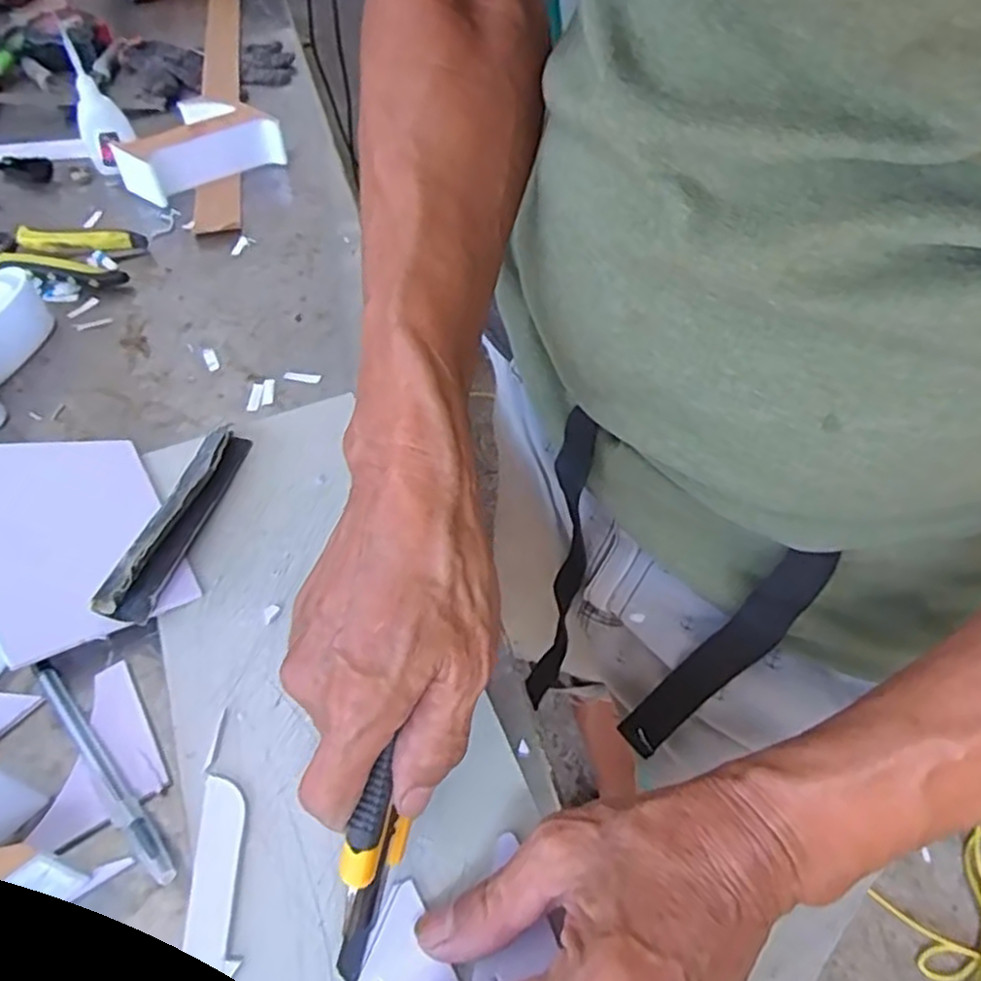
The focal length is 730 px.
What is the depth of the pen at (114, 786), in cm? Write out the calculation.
Opposite edges: (37, 663), (171, 883)
Real span across the view ≈ 11.3 cm
Span in the image = √((171 − 37)² + (883 − 663)²) = 258 px
Depth = focal length × real span ÷ span in the image = 730 × 11.3 ÷ 258 = 32.0 cm
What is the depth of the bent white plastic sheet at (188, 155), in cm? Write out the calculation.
Opposite edges: (121, 178), (278, 123)
Real span across the view ≈ 14.9 cm
Span in the image = √((278 − 121)² + (178 − 123)²) = 166 px
Depth = focal length × real span ÷ span in the image = 730 × 14.9 ÷ 166 = 65.5 cm
